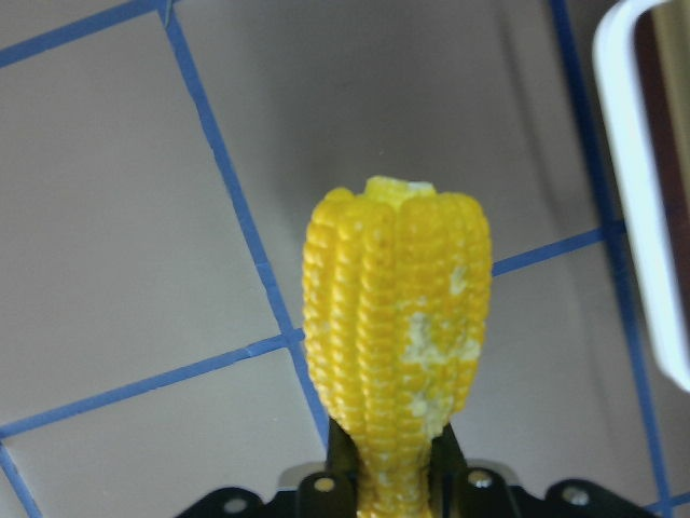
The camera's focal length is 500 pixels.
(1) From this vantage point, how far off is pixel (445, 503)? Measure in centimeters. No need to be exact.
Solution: 12 centimeters from the camera.
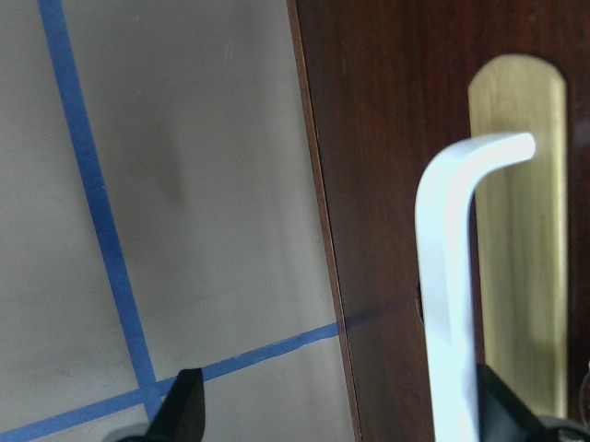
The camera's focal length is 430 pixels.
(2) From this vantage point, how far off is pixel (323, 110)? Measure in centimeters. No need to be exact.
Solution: 24 centimeters from the camera.
